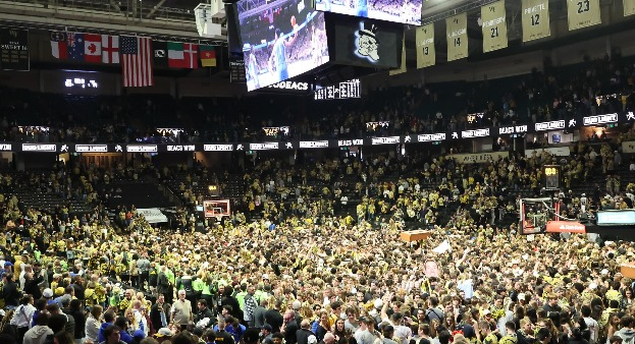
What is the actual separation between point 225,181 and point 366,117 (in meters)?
9.48

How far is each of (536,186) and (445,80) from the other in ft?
48.6

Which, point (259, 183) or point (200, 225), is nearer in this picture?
point (200, 225)

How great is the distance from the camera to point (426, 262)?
16477mm

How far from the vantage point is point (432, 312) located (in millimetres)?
10029

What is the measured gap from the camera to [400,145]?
42.2 meters

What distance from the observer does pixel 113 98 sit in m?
41.8

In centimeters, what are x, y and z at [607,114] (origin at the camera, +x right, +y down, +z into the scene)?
(1260, -250, 2849)

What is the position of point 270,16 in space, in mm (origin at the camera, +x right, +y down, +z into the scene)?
(-1211, -4018, 17018)

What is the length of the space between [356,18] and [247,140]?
2549 centimetres

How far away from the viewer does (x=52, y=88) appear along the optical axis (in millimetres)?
40729

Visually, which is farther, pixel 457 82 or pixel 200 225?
pixel 457 82

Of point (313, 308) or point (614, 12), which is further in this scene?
point (614, 12)

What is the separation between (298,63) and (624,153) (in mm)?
21085

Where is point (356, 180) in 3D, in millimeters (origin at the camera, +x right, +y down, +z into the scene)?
(2188, 479, 37464)

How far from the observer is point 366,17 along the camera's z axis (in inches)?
606

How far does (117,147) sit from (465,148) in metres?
20.0

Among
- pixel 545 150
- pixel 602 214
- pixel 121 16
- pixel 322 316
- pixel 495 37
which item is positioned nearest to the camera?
pixel 322 316

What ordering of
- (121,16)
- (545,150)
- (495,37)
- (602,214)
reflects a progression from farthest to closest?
(545,150)
(121,16)
(495,37)
(602,214)

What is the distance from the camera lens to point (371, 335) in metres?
8.88

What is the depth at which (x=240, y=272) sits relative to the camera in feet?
52.8

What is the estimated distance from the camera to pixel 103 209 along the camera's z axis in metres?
32.3

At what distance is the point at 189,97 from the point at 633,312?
38554 millimetres
